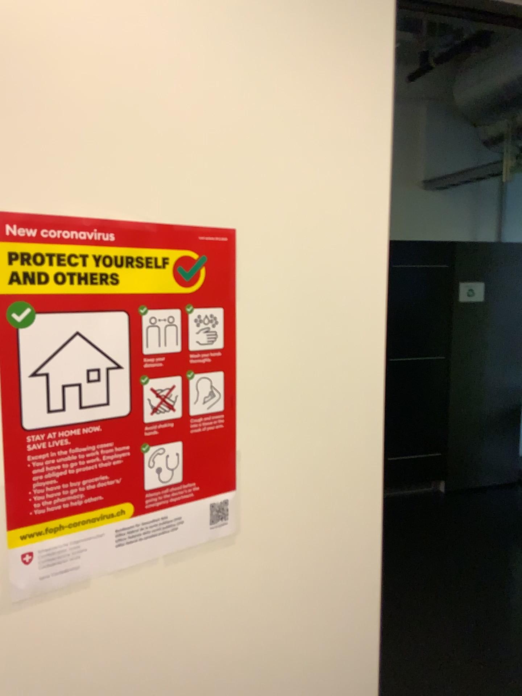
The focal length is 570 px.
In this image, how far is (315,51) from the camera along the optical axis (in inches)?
32.0

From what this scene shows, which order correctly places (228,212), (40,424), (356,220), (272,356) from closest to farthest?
(40,424)
(228,212)
(272,356)
(356,220)

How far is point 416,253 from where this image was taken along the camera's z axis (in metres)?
4.12

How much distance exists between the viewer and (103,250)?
653mm

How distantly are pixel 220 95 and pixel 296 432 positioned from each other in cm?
48

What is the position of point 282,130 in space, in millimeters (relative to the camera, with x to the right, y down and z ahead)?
(31, -288, 788)

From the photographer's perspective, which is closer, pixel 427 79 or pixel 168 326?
pixel 168 326

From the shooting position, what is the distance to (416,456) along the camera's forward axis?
14.0ft

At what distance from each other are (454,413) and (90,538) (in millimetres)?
4075

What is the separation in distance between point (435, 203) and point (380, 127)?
13.7 ft

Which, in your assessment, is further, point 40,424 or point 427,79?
point 427,79

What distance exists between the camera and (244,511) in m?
0.81

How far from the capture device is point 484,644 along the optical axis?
8.20 feet

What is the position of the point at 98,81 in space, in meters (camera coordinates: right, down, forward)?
(-0.18, -0.28, 0.63)

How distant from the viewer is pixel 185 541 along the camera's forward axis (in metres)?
0.75

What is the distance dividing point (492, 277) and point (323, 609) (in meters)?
3.85

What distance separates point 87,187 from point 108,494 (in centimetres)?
36

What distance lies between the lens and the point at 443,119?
4727 mm

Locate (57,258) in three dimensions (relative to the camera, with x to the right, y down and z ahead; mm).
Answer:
(-221, -89, 625)

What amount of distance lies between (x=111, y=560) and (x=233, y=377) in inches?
10.7

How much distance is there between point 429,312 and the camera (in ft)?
13.7

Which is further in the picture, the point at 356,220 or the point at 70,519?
the point at 356,220

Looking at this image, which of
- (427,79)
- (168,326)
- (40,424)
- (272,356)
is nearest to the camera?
(40,424)
